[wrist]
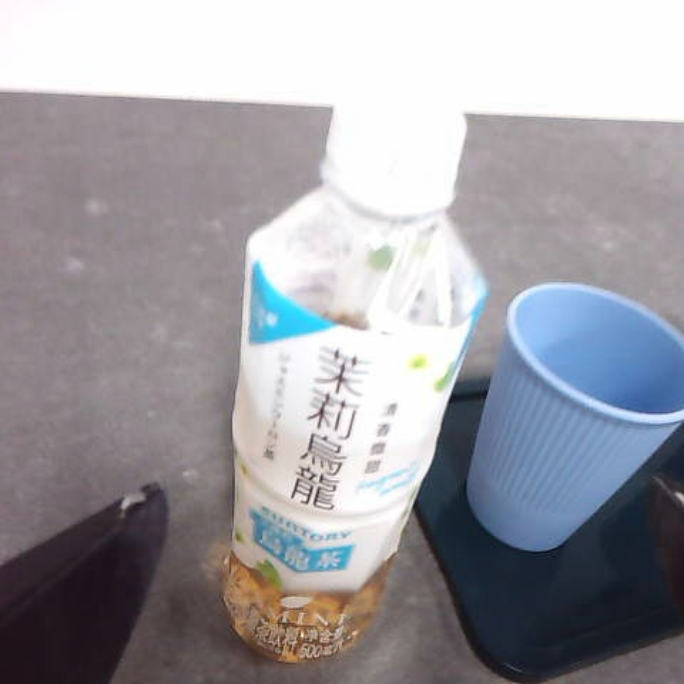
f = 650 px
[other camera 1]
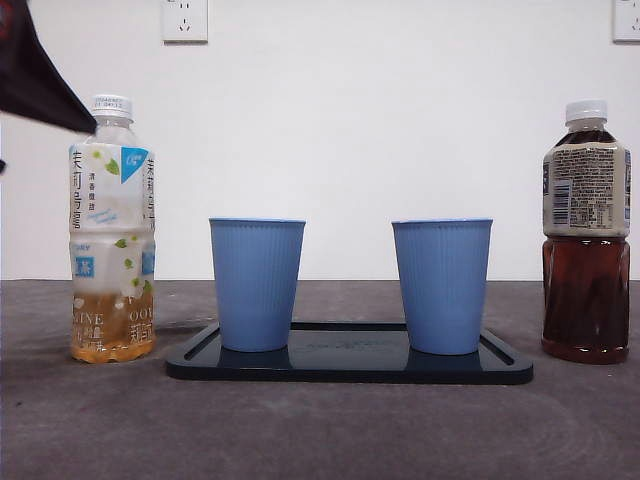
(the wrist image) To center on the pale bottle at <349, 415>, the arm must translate left.
